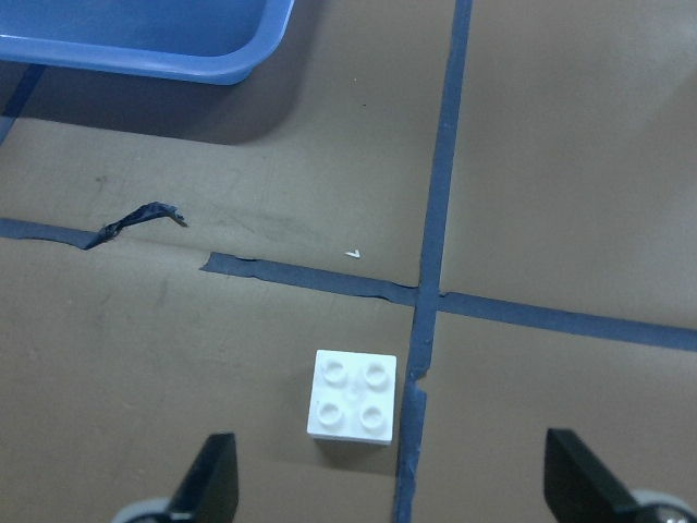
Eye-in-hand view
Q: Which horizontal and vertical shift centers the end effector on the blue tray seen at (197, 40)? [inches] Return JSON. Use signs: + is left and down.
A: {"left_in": 4.1, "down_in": -6.8}
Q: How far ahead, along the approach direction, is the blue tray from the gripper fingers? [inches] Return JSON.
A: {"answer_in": 6.0}
